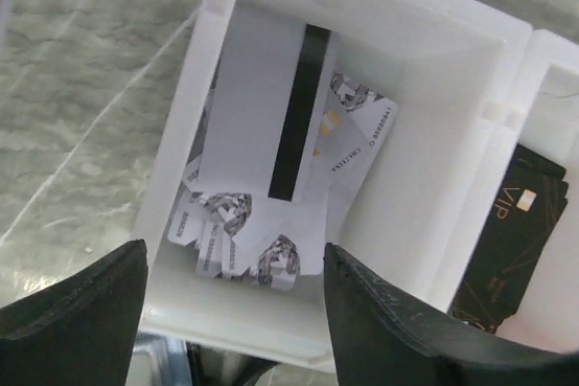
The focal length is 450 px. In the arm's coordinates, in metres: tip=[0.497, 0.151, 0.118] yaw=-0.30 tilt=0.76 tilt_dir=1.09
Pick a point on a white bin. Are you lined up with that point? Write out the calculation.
White bin: at (438, 39)
Spot straight below the gripper: (214, 209)
Offset right in the picture ~ 0.092 m
Offset up in the picture ~ 0.079 m
Picture right, in the arm's axes = (cos(yaw), sin(yaw)) = (cos(-0.30), sin(-0.30)) = (0.955, -0.296)
Picture up, in the arm's axes = (-sin(yaw), cos(yaw)) = (0.296, 0.955)
Move = offset right * picture right + offset up * picture up = 0.092 * (0.955, -0.296) + 0.079 * (0.296, 0.955) = (0.111, 0.048) m
Target = tip + move = (0.497, 0.151) + (0.111, 0.048) = (0.608, 0.199) m
Distance to move = sqrt(0.111**2 + 0.048**2) = 0.121 m
Lined up (within 0.02 m)? 0.121 >= 0.02, so no
